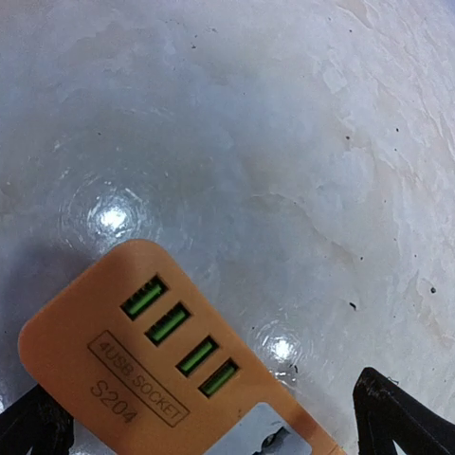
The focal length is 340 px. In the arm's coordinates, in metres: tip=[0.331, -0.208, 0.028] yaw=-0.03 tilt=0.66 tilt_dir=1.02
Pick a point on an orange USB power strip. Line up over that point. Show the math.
Orange USB power strip: at (133, 351)
Spot straight below the gripper: (210, 393)
Error right in the picture: about -0.025 m
Error up in the picture: about 0.018 m
Picture right, in the arm's axes = (cos(yaw), sin(yaw)) = (cos(-0.03), sin(-0.03)) = (1.000, -0.030)
Picture up, in the arm's axes = (-sin(yaw), cos(yaw)) = (0.030, 1.000)
Move = error right * picture right + error up * picture up = -0.025 * (1.000, -0.030) + 0.018 * (0.030, 1.000) = (-0.024, 0.019) m
Goal = tip + move = (0.331, -0.208) + (-0.024, 0.019) = (0.307, -0.189) m
Distance to move = sqrt((-0.024)^2 + 0.019^2) = 0.031 m
Lined up before moving (within 0.02 m)? 0.031 >= 0.02, so no
